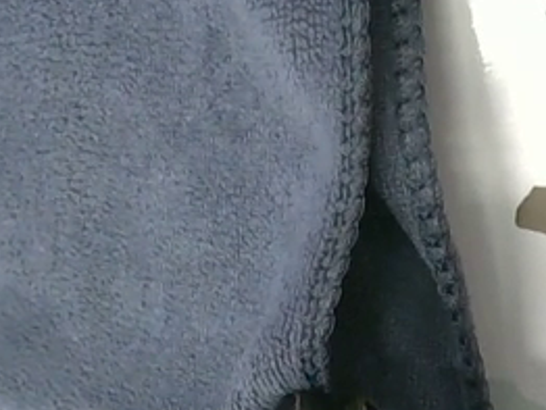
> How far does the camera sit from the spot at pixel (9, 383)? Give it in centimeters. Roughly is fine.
22
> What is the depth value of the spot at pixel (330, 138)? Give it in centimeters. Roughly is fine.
15
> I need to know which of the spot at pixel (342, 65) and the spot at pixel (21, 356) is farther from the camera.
spot at pixel (21, 356)
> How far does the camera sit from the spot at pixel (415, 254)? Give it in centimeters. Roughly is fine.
14
